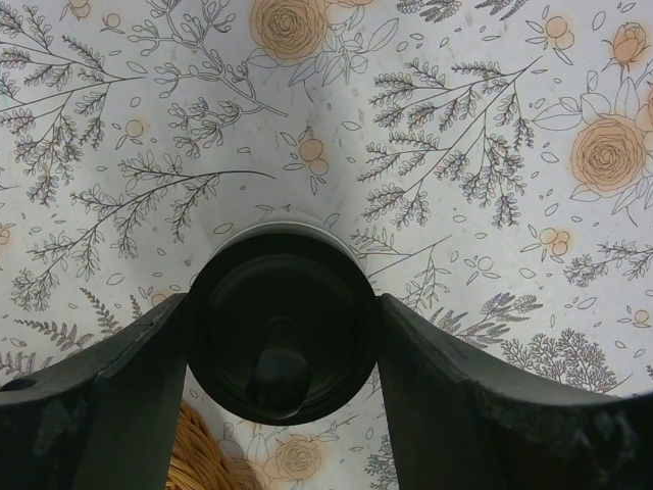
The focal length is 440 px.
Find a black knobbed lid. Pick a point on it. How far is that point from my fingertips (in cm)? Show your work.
Where the fingertips would meet: pixel (282, 304), depth ≈ 14.9 cm
Black knobbed lid: pixel (282, 301), depth ≈ 12.9 cm
Forward = object depth − fingertip depth = 12.9 − 14.9 = -2.0 cm
Right of the fingertips ≈ 0.0 cm
Down from the fingertips ≈ -0.3 cm
Total distance = √(forward² + right² + down²) = √((-2.0)² + 0.0² + (-0.3)²) = 2.0 cm
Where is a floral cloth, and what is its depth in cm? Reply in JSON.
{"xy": [84, 133], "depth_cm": 23.2}
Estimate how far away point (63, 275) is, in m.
0.244
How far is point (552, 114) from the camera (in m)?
0.229
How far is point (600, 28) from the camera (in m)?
0.223
